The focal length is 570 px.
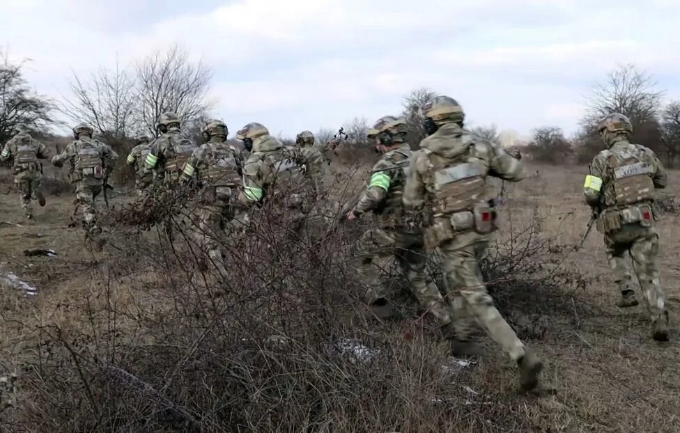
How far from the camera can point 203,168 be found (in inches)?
277

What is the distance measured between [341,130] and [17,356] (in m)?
2.65

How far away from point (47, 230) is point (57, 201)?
4.97 metres

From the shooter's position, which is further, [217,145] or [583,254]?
[583,254]

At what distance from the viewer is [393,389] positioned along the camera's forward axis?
3.01m

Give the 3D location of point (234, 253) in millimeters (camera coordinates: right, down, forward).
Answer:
(-628, 222, 3402)

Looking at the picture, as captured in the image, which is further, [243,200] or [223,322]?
[243,200]

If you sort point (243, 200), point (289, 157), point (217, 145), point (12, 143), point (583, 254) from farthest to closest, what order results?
point (12, 143) → point (583, 254) → point (217, 145) → point (243, 200) → point (289, 157)

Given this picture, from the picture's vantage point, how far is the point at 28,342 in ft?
13.6

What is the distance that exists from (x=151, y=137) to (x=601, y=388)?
46.0 ft

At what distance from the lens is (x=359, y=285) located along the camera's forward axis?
397 centimetres

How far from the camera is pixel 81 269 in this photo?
4.88m

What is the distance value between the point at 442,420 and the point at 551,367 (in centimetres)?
136

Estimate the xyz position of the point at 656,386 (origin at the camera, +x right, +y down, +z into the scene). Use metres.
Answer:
(2.04, 1.09, 3.69)

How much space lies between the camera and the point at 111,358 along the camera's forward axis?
124 inches

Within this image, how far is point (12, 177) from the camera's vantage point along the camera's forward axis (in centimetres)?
1881

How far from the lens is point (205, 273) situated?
3.54 metres

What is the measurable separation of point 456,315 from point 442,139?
122 centimetres

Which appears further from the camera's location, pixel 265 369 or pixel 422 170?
pixel 422 170

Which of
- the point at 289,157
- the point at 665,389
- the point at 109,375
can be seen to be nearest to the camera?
the point at 109,375

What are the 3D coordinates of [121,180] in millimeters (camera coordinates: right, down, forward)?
(-6384, -1049, 16703)

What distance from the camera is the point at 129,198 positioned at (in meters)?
14.5

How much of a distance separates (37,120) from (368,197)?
24.0 metres
